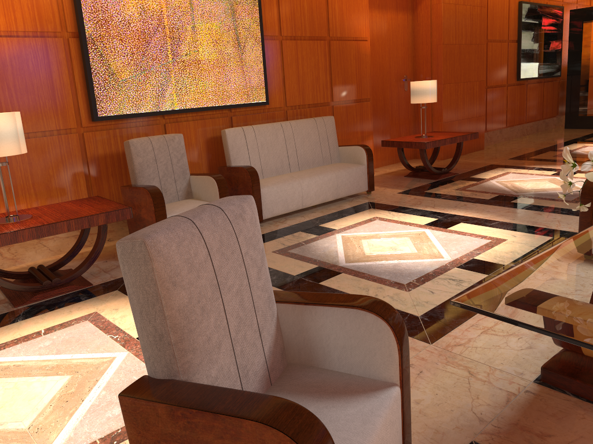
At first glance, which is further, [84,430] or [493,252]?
[493,252]

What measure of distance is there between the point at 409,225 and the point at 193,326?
3565mm

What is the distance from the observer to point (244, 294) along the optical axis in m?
1.57

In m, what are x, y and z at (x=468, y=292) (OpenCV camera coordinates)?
(0.66, 0.35, 1.97)

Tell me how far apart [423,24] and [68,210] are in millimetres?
6235

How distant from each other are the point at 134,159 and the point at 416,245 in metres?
2.47

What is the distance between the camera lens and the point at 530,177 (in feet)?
21.1

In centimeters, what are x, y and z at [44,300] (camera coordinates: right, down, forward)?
(-172, 68, 351)

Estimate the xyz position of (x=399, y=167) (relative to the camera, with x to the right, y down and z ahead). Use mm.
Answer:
(1563, -511, 7802)

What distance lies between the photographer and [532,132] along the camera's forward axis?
10.8 meters

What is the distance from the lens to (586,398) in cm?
207

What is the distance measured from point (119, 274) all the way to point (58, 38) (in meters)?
2.06

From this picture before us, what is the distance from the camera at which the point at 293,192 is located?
5.22 meters

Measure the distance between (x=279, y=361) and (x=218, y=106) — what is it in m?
4.01

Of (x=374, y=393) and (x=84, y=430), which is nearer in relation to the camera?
(x=374, y=393)

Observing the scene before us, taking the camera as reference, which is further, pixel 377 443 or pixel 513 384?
pixel 513 384

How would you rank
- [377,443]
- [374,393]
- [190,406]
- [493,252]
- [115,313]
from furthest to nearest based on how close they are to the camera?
[493,252] > [115,313] > [374,393] > [377,443] > [190,406]

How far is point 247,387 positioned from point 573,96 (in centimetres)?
1169

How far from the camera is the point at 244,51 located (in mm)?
5496

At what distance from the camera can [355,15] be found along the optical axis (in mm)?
6676

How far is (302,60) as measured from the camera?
6.14 meters

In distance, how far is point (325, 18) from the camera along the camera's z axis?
632 cm

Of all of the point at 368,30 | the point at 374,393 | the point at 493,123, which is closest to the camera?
the point at 374,393
